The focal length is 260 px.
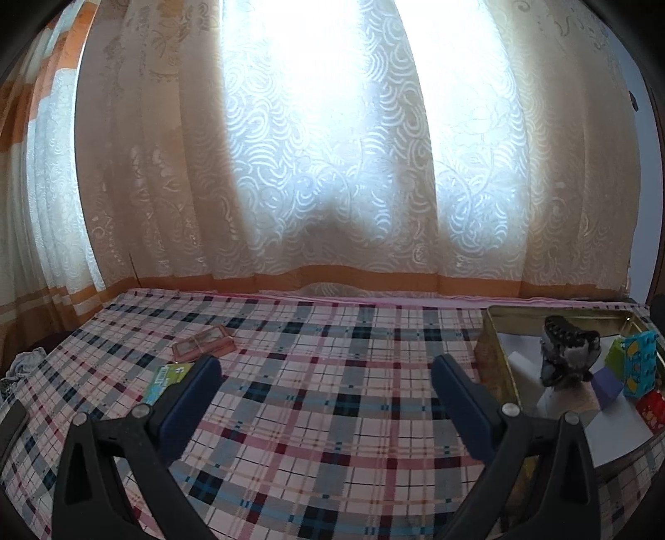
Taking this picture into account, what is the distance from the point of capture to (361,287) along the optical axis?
1.247 ft

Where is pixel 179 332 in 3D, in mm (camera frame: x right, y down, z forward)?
(-205, 68, 312)

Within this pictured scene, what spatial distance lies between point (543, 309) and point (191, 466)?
37.7cm

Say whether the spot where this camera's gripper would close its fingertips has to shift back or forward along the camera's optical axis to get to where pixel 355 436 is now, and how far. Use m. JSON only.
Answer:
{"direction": "forward", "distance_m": 0.040}

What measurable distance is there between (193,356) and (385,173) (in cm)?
30.7

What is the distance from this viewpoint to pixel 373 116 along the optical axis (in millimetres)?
253

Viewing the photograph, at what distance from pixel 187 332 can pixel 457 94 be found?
47.3cm

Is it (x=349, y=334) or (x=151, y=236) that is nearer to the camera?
(x=349, y=334)

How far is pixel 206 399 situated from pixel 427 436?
0.537 ft

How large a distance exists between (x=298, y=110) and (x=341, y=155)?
0.296 ft

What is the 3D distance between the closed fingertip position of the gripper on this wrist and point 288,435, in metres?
0.100

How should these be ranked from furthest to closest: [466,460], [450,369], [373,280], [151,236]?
[151,236]
[373,280]
[466,460]
[450,369]

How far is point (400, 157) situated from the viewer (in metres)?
0.265

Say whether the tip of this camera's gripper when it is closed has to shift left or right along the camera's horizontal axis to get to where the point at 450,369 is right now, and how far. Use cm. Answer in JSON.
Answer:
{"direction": "right", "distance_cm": 5.0}

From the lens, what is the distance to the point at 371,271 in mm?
362

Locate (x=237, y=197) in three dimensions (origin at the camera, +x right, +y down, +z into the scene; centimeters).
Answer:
(-12.1, -12.1, 32.3)

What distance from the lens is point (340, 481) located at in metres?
0.136

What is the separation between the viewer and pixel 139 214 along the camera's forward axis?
1.229 ft

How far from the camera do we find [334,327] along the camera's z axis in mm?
307

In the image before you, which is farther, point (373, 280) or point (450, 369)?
point (373, 280)

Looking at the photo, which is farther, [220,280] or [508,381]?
[220,280]

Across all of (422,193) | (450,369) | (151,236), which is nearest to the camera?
(450,369)

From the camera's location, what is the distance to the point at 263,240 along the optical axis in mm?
353

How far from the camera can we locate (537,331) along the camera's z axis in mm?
217

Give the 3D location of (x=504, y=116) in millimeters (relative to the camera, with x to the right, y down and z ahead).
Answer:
(222, -207, 202)

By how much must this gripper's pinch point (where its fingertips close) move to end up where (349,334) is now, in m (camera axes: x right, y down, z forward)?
(0.029, 0.024, 0.163)

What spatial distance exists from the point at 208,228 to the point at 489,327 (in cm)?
39.7
